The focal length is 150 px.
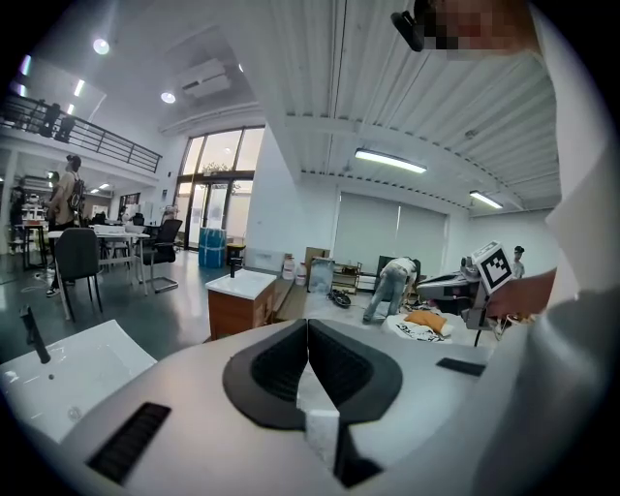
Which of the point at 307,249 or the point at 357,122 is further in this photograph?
the point at 307,249

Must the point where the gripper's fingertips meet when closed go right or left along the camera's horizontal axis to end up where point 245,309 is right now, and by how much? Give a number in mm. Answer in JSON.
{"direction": "left", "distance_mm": 427}

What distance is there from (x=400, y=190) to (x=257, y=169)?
155.97 inches

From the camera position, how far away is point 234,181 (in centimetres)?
397.7

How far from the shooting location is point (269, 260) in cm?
358.2

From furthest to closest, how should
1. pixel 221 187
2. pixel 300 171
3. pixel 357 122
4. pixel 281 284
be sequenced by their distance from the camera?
pixel 221 187 → pixel 300 171 → pixel 281 284 → pixel 357 122

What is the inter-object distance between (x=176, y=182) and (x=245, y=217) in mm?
3305

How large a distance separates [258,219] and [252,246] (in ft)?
2.364

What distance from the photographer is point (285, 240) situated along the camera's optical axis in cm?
364.4

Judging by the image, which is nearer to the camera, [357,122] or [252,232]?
[357,122]

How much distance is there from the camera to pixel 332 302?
2.771m

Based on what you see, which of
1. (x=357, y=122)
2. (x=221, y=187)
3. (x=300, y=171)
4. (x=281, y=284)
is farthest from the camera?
(x=221, y=187)

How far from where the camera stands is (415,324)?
1.561m

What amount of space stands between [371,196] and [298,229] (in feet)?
6.886

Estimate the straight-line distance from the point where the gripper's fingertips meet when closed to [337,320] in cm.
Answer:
231.6

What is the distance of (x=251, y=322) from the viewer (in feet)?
3.080

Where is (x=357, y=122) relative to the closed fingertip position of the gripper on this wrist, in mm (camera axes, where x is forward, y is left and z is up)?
(1432, -686, 1764)

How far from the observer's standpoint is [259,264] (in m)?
3.598

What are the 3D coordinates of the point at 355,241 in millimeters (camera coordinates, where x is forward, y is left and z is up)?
(3664, -1257, 210)

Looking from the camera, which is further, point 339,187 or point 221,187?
point 221,187

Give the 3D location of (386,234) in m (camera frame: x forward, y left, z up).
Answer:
(3.638, -2.139, 0.401)

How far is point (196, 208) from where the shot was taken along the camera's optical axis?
4059 millimetres

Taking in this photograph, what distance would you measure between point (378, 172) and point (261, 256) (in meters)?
3.409

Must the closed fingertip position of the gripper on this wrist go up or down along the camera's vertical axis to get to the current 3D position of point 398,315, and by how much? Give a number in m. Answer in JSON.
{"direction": "down", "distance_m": 0.935}

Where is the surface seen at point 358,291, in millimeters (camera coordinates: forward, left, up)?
(3628, -1374, -1079)

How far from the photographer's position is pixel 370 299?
312.5cm

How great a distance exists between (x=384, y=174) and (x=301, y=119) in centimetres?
226.5
